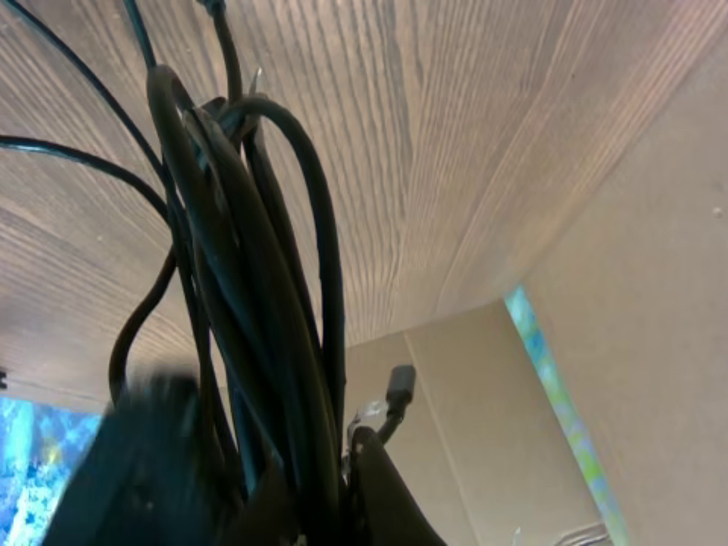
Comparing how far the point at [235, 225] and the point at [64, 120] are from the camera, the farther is the point at [64, 120].
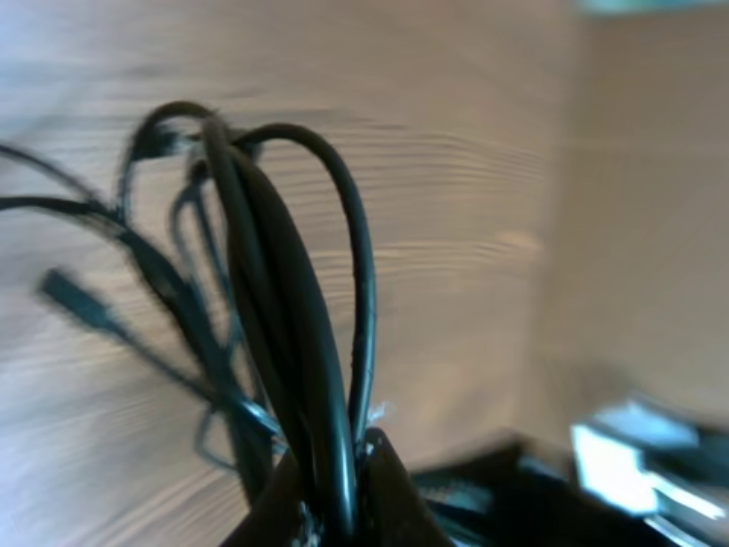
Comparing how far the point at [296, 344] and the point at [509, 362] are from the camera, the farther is the point at [509, 362].
